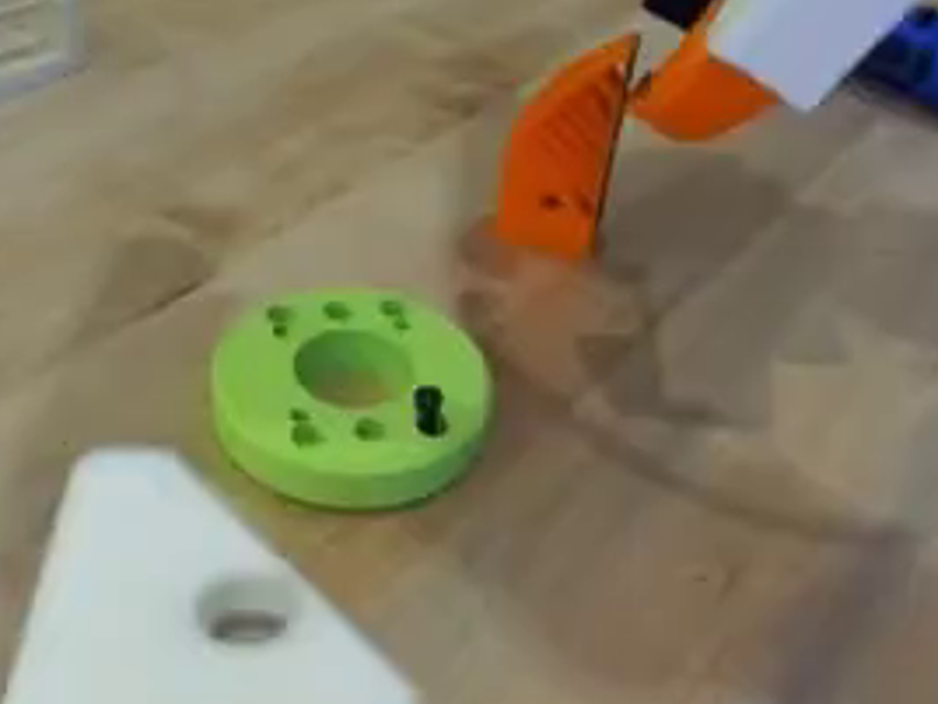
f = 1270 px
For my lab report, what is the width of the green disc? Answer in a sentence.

The green disc is roughly 8 cm across.

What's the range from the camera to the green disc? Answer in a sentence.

Seen from the camera, the green disc lies at a depth of 42 cm.

